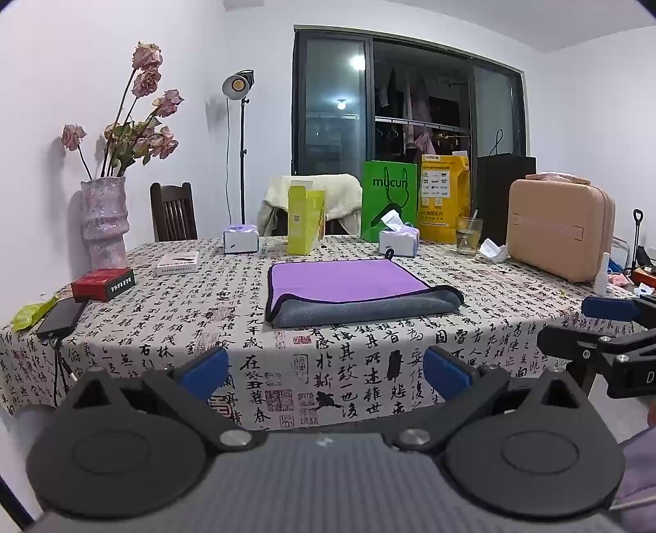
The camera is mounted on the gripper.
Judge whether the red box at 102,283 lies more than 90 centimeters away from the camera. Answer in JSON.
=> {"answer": false}
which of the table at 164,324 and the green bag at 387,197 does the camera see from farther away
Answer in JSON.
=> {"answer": "green bag"}
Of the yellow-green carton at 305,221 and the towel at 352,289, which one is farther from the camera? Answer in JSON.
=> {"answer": "yellow-green carton"}
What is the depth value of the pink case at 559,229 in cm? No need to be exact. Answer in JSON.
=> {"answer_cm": 57}
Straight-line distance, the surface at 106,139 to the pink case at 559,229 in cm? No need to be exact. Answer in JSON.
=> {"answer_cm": 124}
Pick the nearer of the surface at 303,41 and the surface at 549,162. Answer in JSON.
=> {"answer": "surface at 303,41"}
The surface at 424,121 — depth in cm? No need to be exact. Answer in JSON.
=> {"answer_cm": 305}
